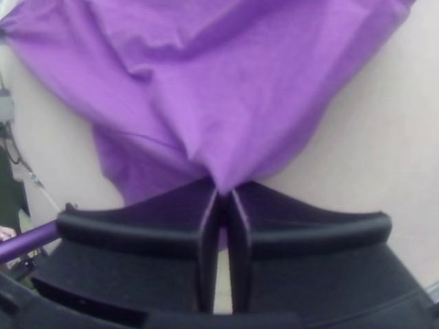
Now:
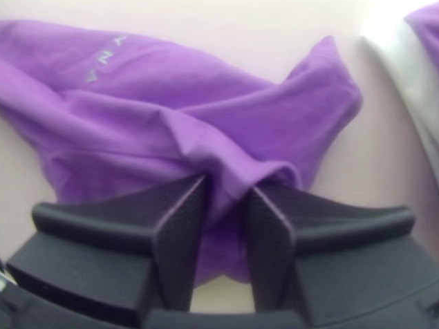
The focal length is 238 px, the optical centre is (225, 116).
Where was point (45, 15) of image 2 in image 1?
out of view
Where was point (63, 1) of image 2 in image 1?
out of view
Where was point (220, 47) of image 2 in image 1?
out of view
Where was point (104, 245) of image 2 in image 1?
on the gripper
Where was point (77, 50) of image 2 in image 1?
out of view
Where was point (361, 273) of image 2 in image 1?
on the gripper
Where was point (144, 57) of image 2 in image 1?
out of view
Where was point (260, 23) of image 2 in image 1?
out of view
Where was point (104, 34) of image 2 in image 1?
out of view
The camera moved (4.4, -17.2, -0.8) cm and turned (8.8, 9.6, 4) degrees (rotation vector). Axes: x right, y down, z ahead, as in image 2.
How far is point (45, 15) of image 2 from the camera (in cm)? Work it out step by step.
Same point in image 1: out of view, so can't triangulate
Depth ≈ 22.6 cm
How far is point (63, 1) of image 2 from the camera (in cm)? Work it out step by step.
Same point in image 1: out of view, so can't triangulate
Depth ≈ 21.7 cm
